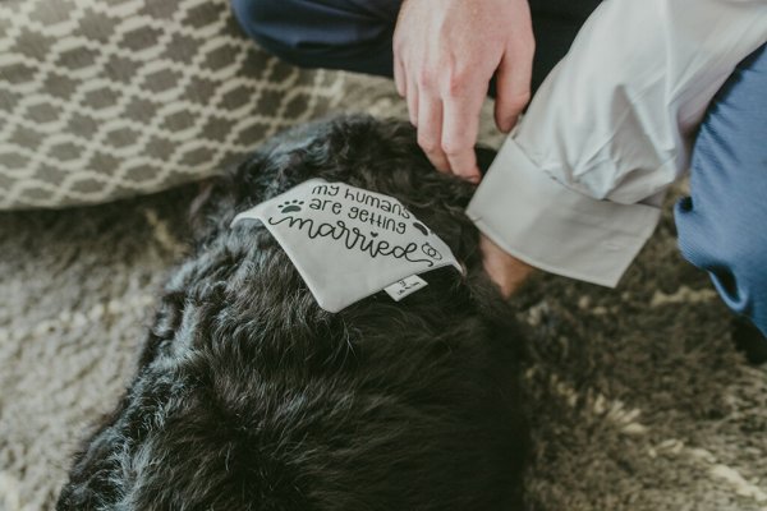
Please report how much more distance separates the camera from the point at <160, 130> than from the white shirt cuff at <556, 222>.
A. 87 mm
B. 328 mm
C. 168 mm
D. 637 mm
C. 168 mm

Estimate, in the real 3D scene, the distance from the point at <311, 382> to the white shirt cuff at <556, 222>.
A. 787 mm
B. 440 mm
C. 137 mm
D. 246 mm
D. 246 mm

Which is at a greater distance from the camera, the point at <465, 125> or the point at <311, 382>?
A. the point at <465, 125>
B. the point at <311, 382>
A. the point at <465, 125>

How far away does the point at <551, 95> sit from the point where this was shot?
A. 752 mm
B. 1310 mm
A. 752 mm

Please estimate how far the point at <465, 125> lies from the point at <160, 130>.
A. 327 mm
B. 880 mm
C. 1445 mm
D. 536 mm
A. 327 mm

